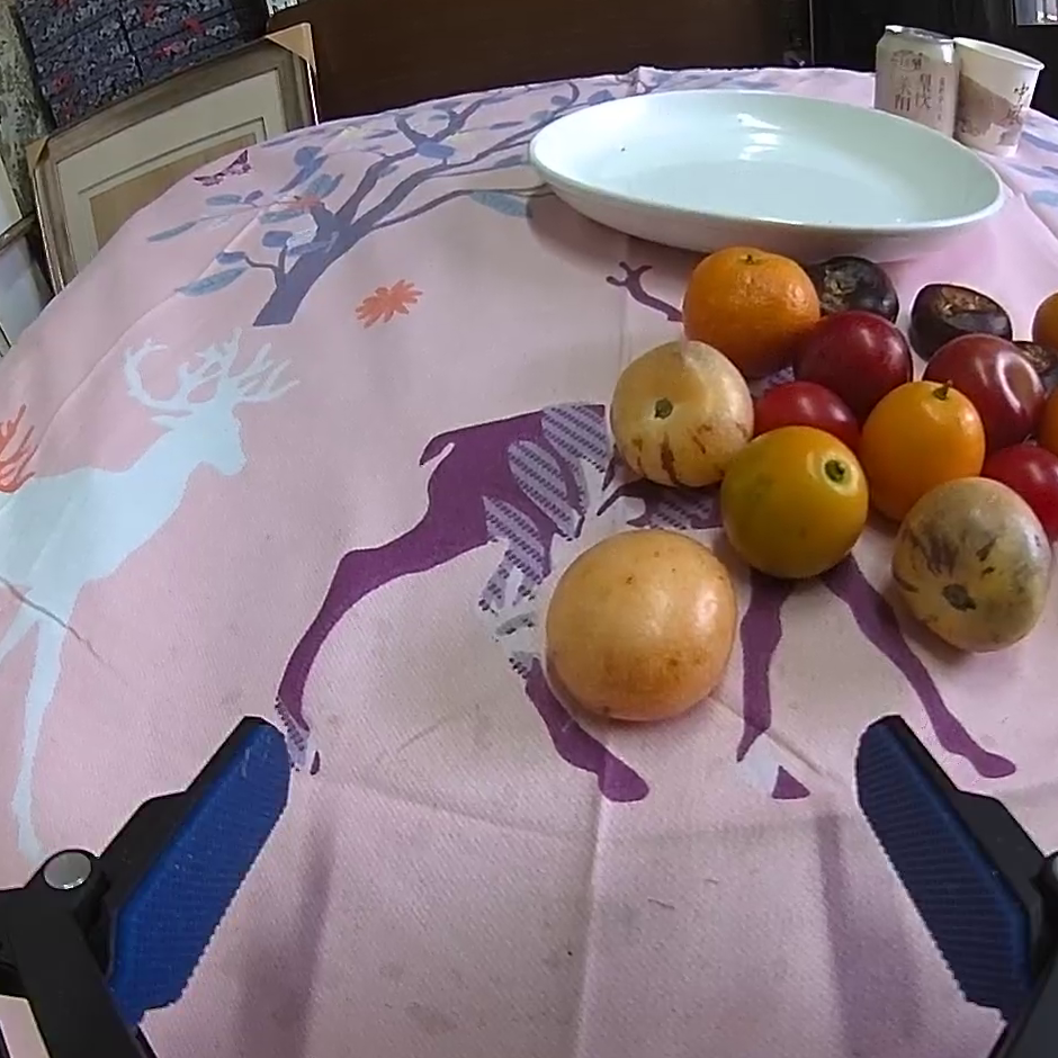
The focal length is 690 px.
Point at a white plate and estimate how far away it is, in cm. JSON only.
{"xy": [803, 179], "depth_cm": 34.8}
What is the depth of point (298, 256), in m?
0.350
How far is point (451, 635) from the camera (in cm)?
17.3
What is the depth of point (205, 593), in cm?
18.8
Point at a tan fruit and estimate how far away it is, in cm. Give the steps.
Pixel: (639, 626)
Endpoints: (545, 625), (736, 625)
Span in pixels = 736 − 545 = 191 px
Actual span ≈ 4.1 cm
Depth = focal length × actual span ÷ span in pixels = 690 × 4.1 ÷ 191 = 14.8 cm
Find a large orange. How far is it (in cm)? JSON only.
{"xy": [752, 306], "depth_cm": 20.4}
